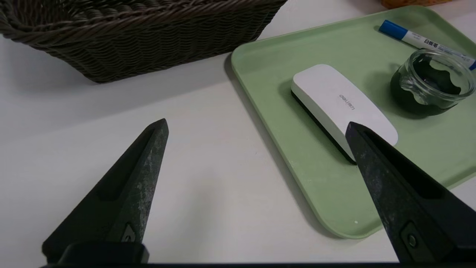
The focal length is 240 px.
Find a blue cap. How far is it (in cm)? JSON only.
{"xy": [391, 29], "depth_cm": 37.2}
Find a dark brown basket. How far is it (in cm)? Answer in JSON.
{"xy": [121, 39], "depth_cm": 23.0}
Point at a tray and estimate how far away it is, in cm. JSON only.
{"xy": [346, 45], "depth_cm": 36.2}
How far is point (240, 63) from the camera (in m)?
0.325
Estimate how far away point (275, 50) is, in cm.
34.4
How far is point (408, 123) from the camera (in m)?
0.297
